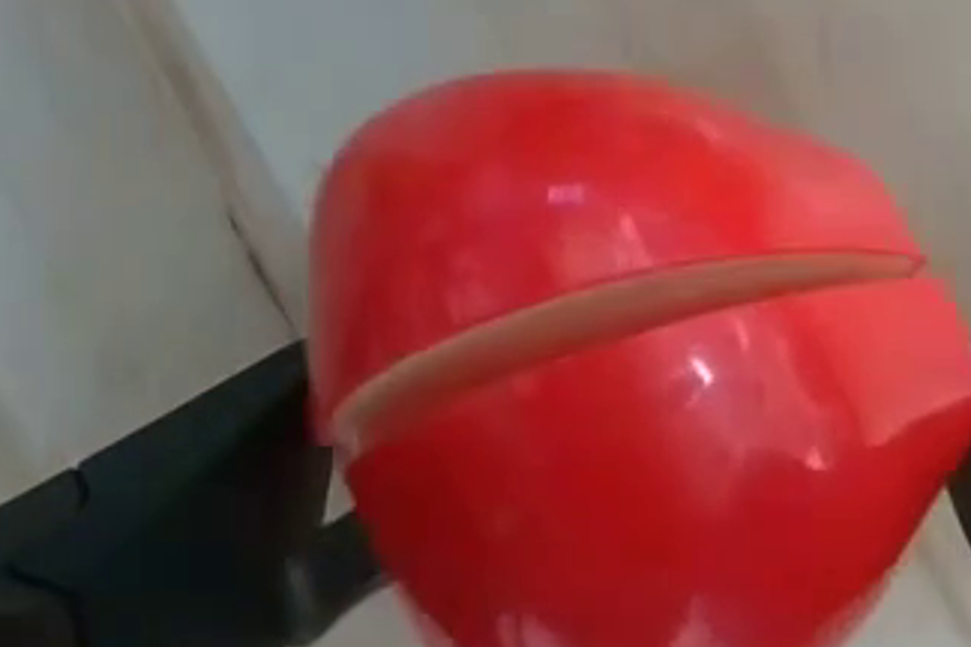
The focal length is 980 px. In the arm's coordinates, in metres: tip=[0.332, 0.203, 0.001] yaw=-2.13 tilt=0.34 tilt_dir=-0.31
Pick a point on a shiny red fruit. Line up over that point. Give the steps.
Shiny red fruit: at (633, 441)
Going straight down, the gripper lands at: (661, 383)
Error right in the image ≈ -0.003 m
Error up in the image ≈ 0.004 m
Image right, in the arm's axes = (cos(yaw), sin(yaw)) = (cos(-2.13), sin(-2.13)) = (-0.531, -0.848)
Image up, in the arm's axes = (-sin(yaw), cos(yaw)) = (0.848, -0.531)
Move = error right × image right + error up × image up = -0.003 × (-0.531, -0.848) + 0.004 × (0.848, -0.531) = (0.005, 0.000) m
Target = tip + move = (0.332, 0.203) + (0.005, 0.000) = (0.337, 0.203) m
Distance to move = √(0.005² + 0.000²) = 0.005 m
Lined up already (within 0.02 m)? 0.005 < 0.02, so yes
